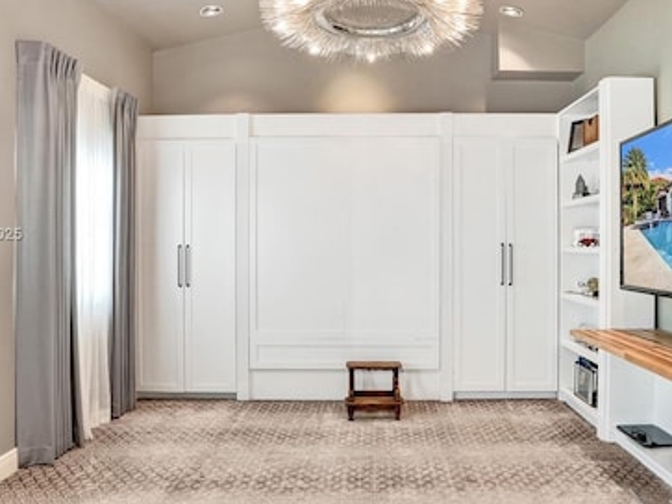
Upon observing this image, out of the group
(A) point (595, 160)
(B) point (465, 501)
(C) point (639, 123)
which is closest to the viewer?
(B) point (465, 501)

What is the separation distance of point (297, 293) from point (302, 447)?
1.37 meters

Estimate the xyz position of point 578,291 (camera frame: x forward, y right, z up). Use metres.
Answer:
(4.49, 1.76, -0.29)

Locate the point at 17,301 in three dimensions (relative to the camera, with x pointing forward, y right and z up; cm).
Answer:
(348, -167, -26)

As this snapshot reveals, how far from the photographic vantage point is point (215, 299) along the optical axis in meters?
4.95

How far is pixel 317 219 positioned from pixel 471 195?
3.90 ft

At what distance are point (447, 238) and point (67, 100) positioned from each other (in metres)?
2.72

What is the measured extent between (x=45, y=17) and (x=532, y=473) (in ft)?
12.1

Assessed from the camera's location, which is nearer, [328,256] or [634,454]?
[634,454]

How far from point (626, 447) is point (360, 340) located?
80.0 inches

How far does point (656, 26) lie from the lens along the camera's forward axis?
3.67 metres

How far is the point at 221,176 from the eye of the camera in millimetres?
4923

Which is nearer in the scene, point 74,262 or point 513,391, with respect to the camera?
point 74,262

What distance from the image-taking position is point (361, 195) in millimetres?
4850

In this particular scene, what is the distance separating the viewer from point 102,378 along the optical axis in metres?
4.42

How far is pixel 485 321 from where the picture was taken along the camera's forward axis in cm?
479

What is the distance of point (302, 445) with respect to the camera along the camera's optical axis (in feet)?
12.7

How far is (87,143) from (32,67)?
78 cm

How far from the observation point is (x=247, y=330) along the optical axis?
4918 millimetres

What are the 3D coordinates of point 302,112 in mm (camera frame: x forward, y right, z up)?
(5403, -274, 1193)

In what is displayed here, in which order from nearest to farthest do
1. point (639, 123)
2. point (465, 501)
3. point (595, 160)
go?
point (465, 501) < point (639, 123) < point (595, 160)

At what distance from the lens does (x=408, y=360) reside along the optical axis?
484 centimetres
